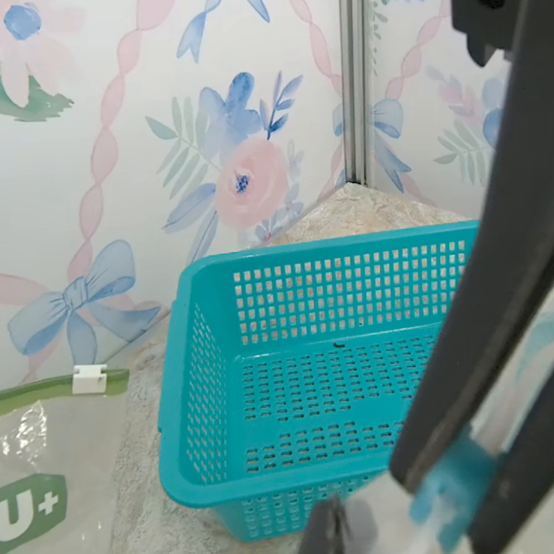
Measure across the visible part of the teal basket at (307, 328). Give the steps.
Real span: about 27.6 cm
Edge pixels: (224, 524), (335, 239)
Span in pixels = sqrt((335 - 224)^2 + (524 - 239)^2) = 306 px
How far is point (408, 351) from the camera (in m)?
0.595
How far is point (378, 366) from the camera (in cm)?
57.9
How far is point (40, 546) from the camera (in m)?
0.239
